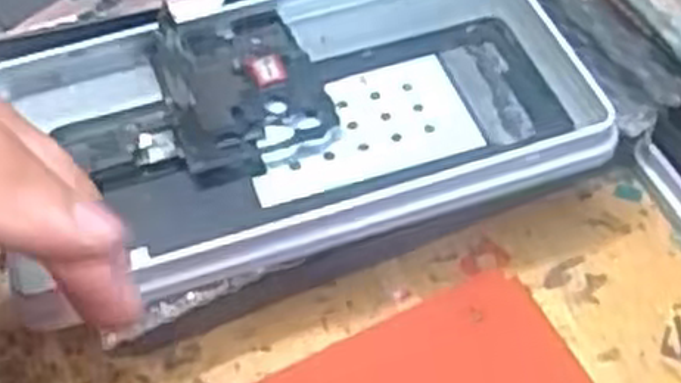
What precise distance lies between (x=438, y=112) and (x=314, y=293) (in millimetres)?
69

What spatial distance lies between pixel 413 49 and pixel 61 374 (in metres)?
0.15

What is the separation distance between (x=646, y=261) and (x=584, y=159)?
4.6cm

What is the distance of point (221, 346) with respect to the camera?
0.33 m

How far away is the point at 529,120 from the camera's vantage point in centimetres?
33.5

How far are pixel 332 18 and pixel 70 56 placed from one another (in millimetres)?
89

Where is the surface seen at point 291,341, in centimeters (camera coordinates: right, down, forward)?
(-1.5, 4.5, 33.0)

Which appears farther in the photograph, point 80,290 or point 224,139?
point 224,139

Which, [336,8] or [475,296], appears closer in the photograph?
[475,296]

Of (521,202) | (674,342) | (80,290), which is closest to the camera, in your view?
(80,290)

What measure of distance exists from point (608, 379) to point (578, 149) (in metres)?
0.07

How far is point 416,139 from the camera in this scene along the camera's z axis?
13.24 inches

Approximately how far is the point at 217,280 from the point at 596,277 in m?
0.12

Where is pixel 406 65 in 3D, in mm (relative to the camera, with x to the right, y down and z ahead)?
(22, -42, 353)

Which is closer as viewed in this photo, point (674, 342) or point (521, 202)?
point (674, 342)

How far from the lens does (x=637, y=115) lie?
344 mm

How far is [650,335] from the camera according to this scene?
32.7 cm

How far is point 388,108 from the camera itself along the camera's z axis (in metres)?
0.34

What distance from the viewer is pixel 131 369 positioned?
0.33 m

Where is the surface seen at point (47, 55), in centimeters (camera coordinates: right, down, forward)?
(-9.7, -4.5, 35.6)

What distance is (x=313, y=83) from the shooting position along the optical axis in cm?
34.9

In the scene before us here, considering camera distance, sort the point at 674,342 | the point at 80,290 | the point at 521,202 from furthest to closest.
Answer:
the point at 521,202 → the point at 674,342 → the point at 80,290

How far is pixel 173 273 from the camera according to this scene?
300 mm
